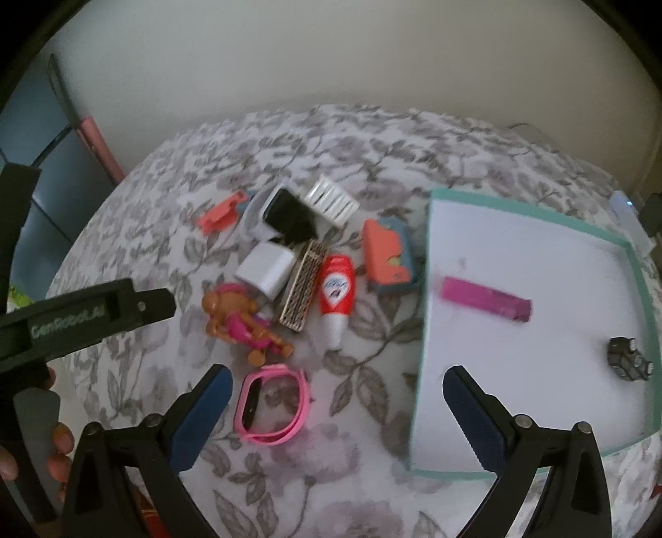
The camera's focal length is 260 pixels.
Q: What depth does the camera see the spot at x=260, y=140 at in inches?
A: around 15.9 in
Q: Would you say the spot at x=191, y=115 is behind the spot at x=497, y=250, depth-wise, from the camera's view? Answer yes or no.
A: yes
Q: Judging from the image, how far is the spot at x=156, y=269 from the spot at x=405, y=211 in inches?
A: around 12.3 in
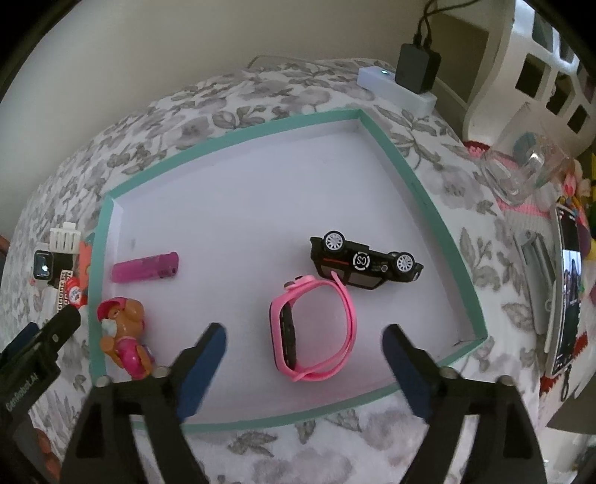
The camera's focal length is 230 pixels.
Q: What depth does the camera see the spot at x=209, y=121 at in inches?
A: around 9.7 in
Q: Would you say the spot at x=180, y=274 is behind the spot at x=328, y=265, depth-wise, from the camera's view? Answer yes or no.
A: yes
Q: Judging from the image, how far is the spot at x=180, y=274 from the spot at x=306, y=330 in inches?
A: around 4.3 in
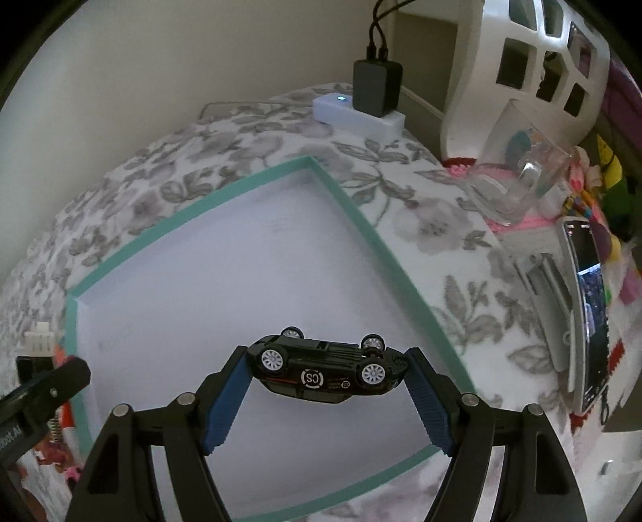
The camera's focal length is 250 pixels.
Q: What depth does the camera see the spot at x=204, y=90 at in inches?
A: around 11.9 in
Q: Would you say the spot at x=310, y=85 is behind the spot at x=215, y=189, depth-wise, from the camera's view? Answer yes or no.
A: yes
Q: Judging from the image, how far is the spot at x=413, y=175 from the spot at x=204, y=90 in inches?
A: around 15.5 in
